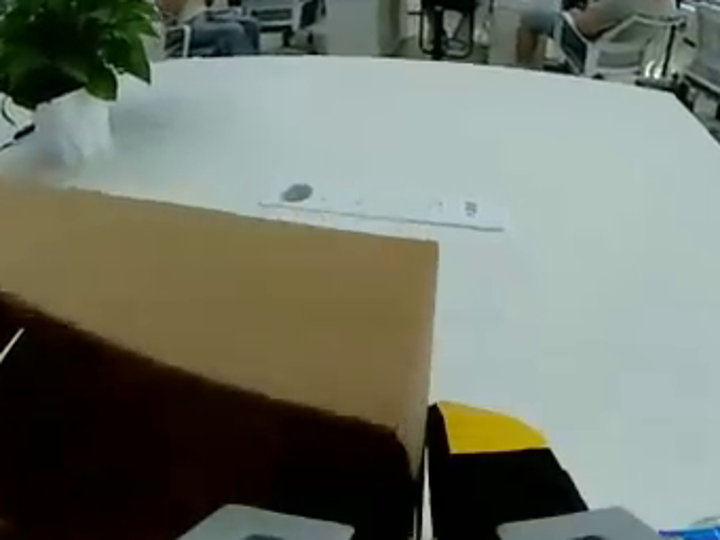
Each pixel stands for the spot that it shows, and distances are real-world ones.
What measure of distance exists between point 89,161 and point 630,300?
32.12 inches

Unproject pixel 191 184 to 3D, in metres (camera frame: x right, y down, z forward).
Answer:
(-0.235, -0.111, 0.576)

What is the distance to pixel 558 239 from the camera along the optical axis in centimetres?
45.5

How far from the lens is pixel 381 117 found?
2.302 feet

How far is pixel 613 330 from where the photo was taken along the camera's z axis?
359 mm

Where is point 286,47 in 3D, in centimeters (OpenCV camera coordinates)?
(-57.9, -161.5, 295.7)

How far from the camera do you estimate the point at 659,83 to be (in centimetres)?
244.9

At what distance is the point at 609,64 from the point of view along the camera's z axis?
1.949 metres

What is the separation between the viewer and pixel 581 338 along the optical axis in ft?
1.169

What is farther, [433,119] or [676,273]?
[433,119]

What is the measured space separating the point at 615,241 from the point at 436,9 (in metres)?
2.349

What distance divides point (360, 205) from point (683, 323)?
1.247ft

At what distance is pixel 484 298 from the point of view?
403 mm

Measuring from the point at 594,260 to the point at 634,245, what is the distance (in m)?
0.066

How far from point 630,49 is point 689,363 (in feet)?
7.417

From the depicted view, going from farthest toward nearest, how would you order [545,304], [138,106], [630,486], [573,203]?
1. [138,106]
2. [573,203]
3. [545,304]
4. [630,486]

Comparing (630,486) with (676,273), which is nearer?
(630,486)

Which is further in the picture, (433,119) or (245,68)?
(245,68)

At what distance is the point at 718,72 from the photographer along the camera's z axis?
1.827 m

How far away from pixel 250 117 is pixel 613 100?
71.9 cm

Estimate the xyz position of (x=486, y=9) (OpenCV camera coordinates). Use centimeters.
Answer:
(78.7, -164.7, 239.4)

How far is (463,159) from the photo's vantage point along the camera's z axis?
592mm

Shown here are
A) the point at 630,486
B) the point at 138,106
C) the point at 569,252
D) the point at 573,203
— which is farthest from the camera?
the point at 138,106
